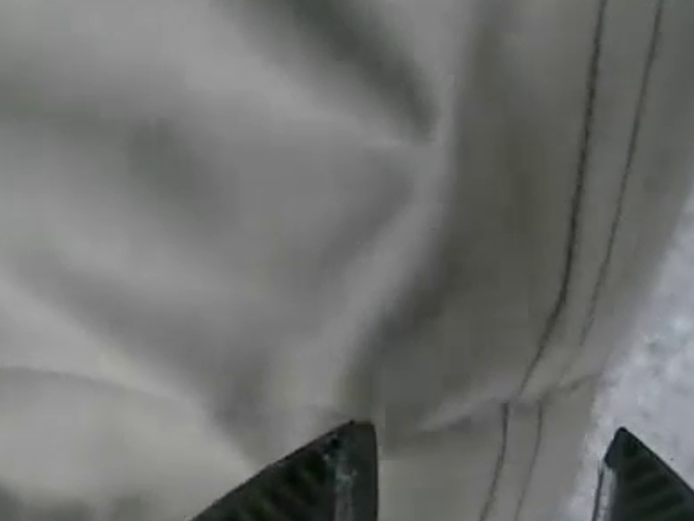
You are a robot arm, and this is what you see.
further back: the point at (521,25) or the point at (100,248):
the point at (100,248)
